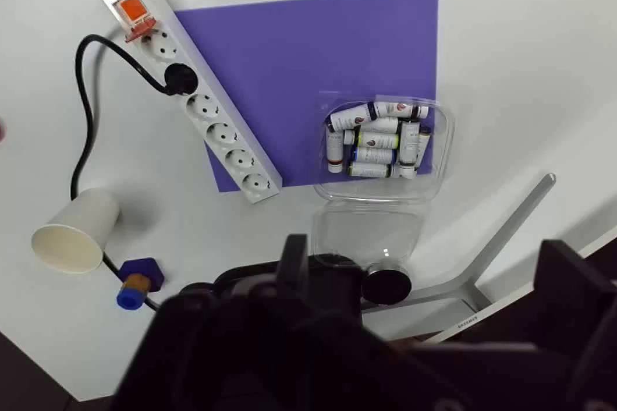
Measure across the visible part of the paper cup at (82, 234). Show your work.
True span ≈ 8.3 cm
Endpoints: (62, 210), (102, 258)
Apparent span = sqrt((102 - 62)^2 + (258 - 210)^2) = 62 px
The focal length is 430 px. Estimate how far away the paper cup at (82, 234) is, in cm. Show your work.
Depth = focal length * true span / apparent span = 430 * 8.3 / 62 = 57.6 cm
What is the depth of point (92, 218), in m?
0.592
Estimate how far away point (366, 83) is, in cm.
57.6
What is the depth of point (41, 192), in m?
0.646
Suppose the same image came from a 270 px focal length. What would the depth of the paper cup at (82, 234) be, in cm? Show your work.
Depth = focal length * true span / apparent span = 270 * 8.3 / 62 = 36.1 cm
